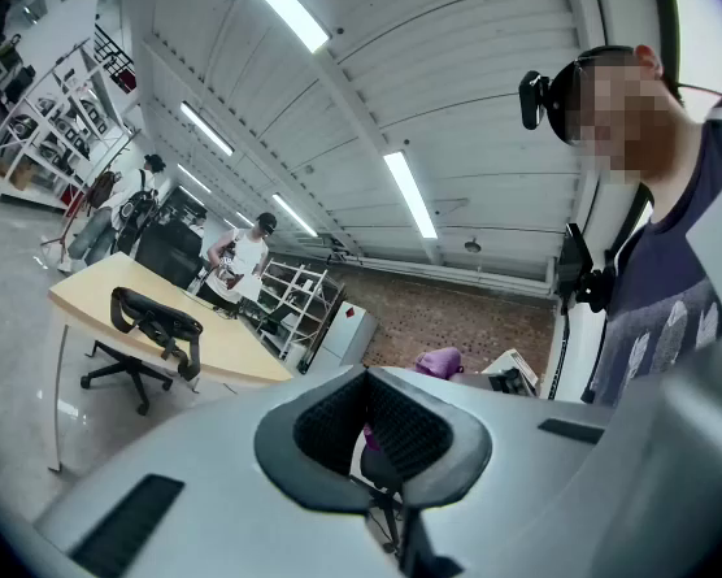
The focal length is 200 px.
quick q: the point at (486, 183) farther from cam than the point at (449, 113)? yes
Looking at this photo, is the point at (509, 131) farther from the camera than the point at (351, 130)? no
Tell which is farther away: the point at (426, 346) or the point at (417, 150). the point at (426, 346)
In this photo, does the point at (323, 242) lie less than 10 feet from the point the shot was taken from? no
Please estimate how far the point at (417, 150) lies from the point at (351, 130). approximately 2.5 feet
